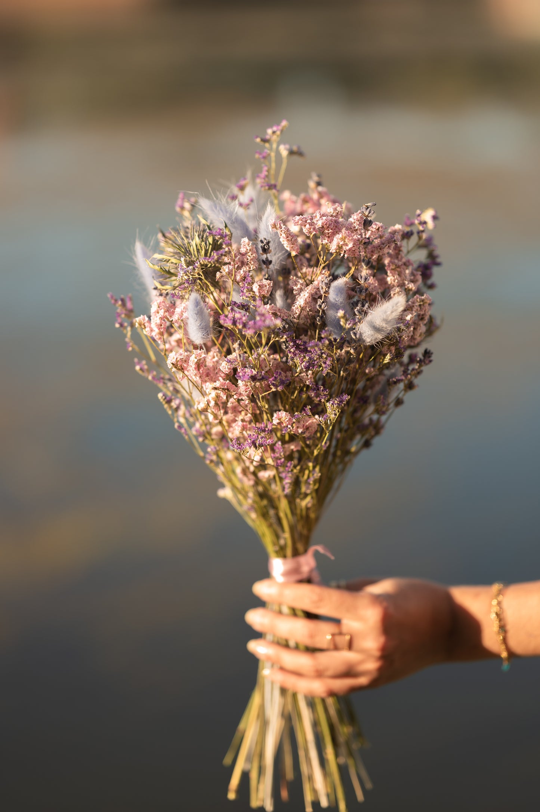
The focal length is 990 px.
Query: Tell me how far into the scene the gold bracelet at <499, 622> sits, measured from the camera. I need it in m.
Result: 0.712 metres
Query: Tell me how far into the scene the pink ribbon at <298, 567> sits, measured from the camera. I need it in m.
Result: 0.692 metres
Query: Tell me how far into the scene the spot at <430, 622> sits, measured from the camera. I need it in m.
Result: 0.724 metres
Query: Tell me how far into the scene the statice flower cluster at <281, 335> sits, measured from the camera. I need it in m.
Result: 0.581 metres
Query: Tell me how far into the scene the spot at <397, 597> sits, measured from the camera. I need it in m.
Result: 0.704 metres
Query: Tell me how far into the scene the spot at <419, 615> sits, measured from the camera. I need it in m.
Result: 0.714 metres
